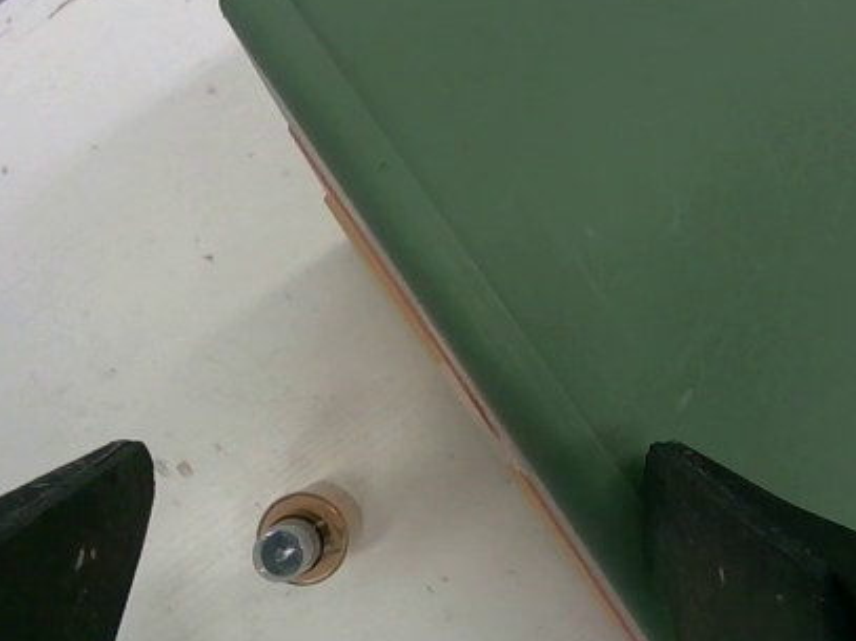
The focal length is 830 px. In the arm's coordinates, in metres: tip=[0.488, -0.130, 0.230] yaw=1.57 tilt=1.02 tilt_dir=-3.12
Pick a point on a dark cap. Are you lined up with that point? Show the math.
Dark cap: pixel (306, 539)
Going straight down, the gripper lands at: (430, 469)
Offset right in the picture ≈ -0.042 m
Offset up in the picture ≈ -0.024 m
Picture right, in the arm's axes = (cos(yaw), sin(yaw)) = (cos(1.57), sin(1.57)) = (0.001, 1.000)
Picture up, in the arm's axes = (-sin(yaw), cos(yaw)) = (-1.000, 0.001)
Move = offset right · picture right + offset up · picture up = -0.042 · (0.001, 1.000) + (-0.024) · (-1.000, 0.001) = (0.024, -0.042) m
Target = tip + move = (0.488, -0.130) + (0.024, -0.042) = (0.512, -0.172) m
Length of the move = √(0.024² + (-0.042)²) = 0.048 m
Lined up (within 0.02 m)? 0.048 ≥ 0.02, so no
